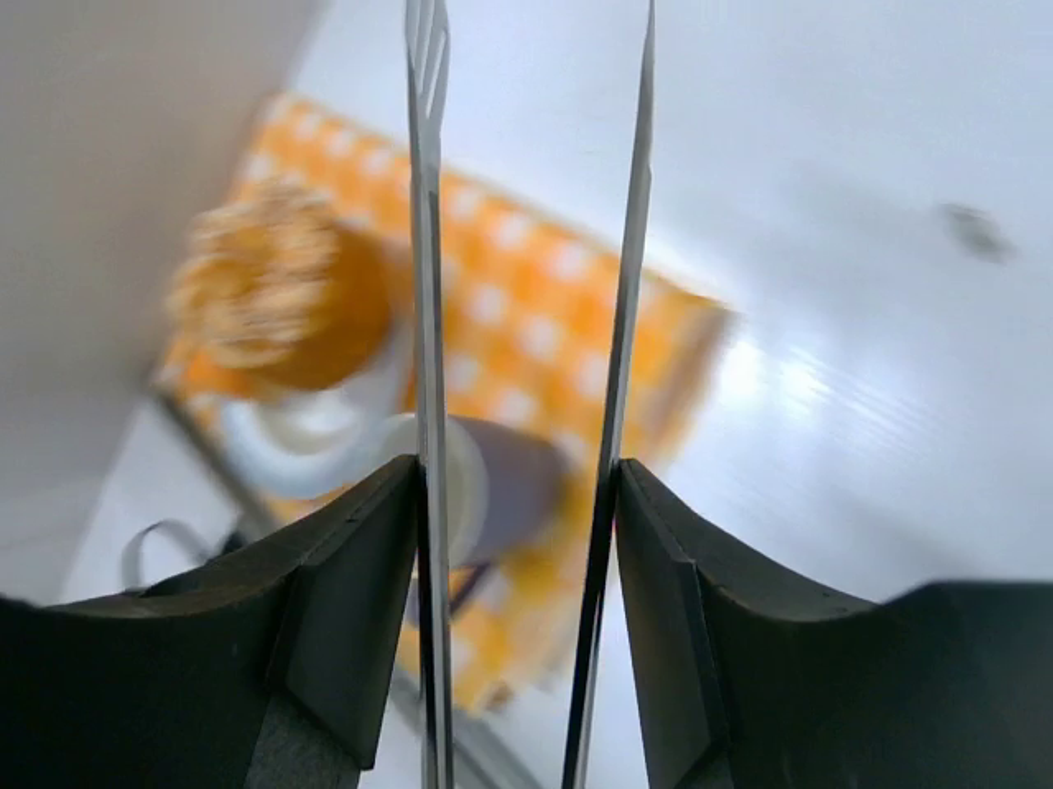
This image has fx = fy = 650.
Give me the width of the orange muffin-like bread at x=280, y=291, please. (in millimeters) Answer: 137
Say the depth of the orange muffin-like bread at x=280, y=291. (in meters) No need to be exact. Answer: 0.38
